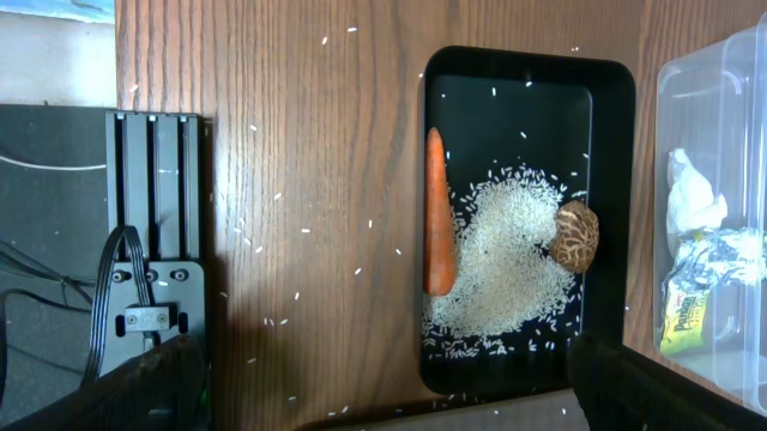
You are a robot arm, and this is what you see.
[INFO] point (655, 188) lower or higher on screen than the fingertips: Higher.
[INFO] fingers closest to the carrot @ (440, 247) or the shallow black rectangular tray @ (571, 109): The carrot.
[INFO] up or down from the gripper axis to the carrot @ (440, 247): Down.
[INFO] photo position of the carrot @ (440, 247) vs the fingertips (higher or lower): Higher.
